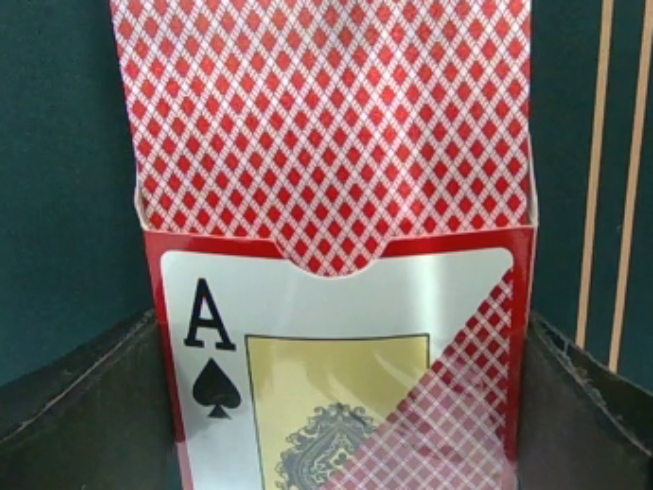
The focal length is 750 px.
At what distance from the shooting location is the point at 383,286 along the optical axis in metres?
0.120

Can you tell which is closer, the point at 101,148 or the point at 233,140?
the point at 233,140

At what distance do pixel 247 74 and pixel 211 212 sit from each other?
0.023m

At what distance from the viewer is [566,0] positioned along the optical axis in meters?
0.125

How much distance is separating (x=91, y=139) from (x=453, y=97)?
6.9 cm

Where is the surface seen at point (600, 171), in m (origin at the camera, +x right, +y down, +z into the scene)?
(0.051, -0.014, 0.136)

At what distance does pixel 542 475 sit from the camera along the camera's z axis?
11.5 cm

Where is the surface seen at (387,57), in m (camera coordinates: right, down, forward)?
(0.009, -0.028, 0.111)

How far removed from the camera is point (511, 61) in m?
0.111

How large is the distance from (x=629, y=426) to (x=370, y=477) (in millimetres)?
61

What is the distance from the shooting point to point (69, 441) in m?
0.093

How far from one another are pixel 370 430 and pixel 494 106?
0.060 m

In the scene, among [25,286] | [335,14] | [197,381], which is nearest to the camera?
[335,14]

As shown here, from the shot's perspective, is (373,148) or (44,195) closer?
(373,148)

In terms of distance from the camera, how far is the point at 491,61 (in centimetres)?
11.1

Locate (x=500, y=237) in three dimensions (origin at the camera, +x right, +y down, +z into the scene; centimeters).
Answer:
(2.8, -0.1, 11.9)

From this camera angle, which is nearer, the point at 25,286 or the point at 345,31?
the point at 345,31

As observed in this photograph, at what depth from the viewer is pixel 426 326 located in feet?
0.403

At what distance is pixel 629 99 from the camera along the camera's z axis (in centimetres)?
13.1

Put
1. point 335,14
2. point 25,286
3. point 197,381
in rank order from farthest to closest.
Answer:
point 25,286 > point 197,381 > point 335,14

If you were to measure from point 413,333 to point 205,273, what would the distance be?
0.036 metres

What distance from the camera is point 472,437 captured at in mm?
132

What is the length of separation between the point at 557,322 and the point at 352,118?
0.216 ft
